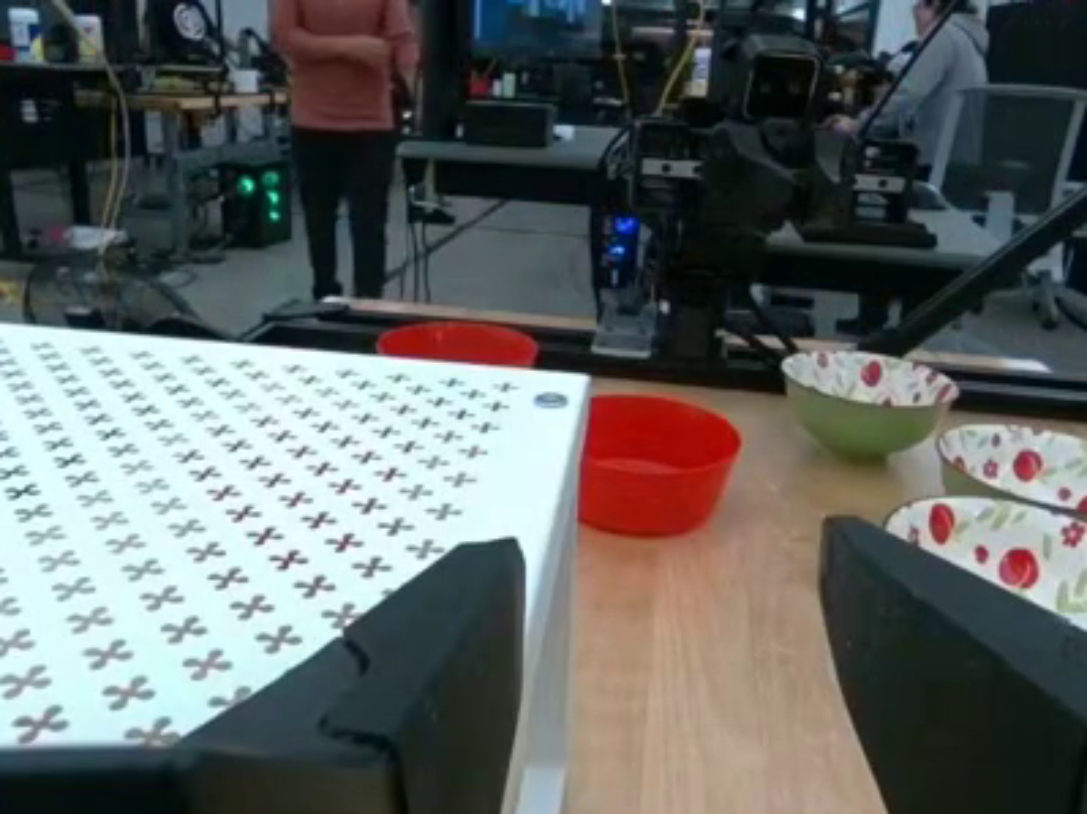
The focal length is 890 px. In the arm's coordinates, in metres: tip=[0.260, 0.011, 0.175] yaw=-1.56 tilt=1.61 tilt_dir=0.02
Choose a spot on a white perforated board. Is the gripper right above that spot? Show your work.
White perforated board: at (50, 526)
Going straight down, the gripper lands at: (638, 790)
Offset right in the image: about -0.115 m
Offset up in the image: about 0.059 m
Image right, in the arm's axes = (cos(yaw), sin(yaw)) = (cos(-1.56), sin(-1.56)) = (0.011, -1.000)
Image up, in the arm's axes = (-sin(yaw), cos(yaw)) = (1.000, 0.011)
Move = offset right * image right + offset up * image up = -0.115 * (0.011, -1.000) + 0.059 * (1.000, 0.011) = (0.058, 0.116) m
Goal = tip + move = (0.260, 0.011) + (0.058, 0.116) = (0.318, 0.127) m
Length of the move = sqrt(0.058^2 + 0.116^2) = 0.130 m
Lined up (within 0.02 m)? 0.130 >= 0.02, so no
